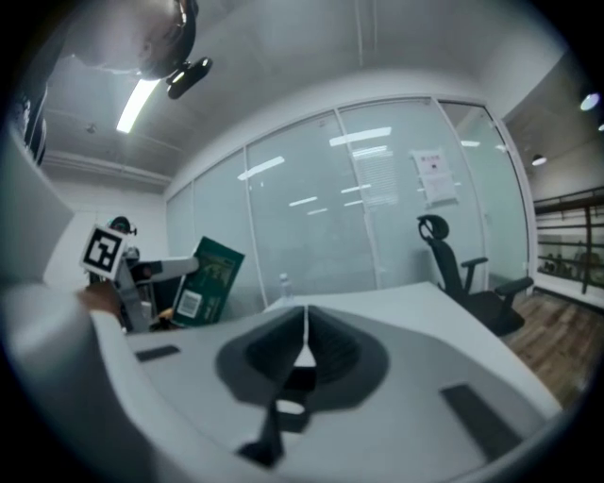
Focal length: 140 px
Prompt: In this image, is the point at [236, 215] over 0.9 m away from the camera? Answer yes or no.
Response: Yes

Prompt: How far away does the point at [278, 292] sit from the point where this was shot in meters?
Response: Approximately 1.33 m

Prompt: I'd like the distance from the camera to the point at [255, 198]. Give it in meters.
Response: Approximately 1.40 m

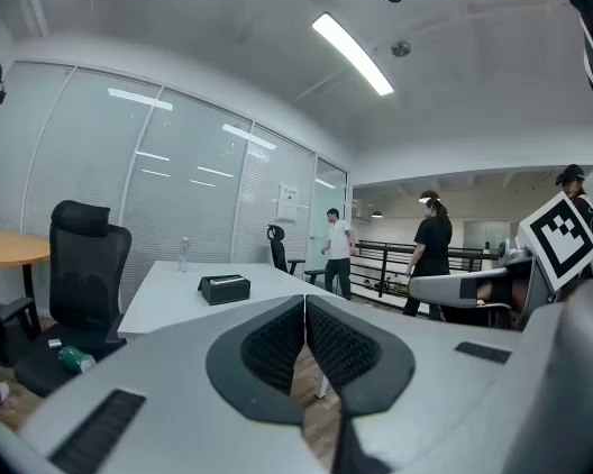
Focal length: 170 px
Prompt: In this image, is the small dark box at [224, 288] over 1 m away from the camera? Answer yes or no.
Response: No

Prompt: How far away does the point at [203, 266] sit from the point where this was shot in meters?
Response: Approximately 1.24 m

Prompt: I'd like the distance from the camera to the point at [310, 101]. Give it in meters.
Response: Approximately 2.26 m

